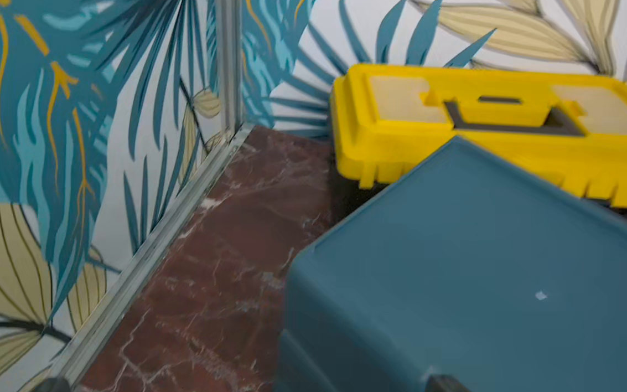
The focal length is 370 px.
Estimate depth: pixel column 0, row 71. Give it in mm. Format: JSON
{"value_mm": 240}
How far is pixel column 62, row 81 from me, looking through this camera in mm? Format: JSON
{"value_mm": 299}
which is nearer, pixel column 528, row 363 or pixel column 21, row 141
Format: JSON
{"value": "pixel column 528, row 363"}
At what distance from the camera does pixel column 539, row 369 appear in mm? Format: JSON
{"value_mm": 204}
